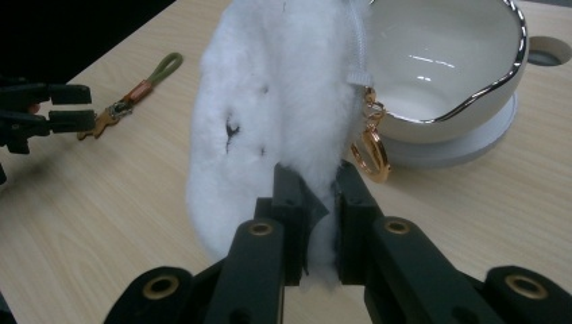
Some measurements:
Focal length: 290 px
[request] Can you tell how far the spot at pixel [205, 153] is from the camera in inches? Digits only.
[reply] 6.3
[request] Between the spot at pixel [47, 219] and the spot at pixel [389, 234], which is nearer the lens?
[reply] spot at pixel [389, 234]
[request] Where in the image do you see a fluffy white toy, and how far from the camera (in inches)?
[reply] [270, 115], 4.8 inches
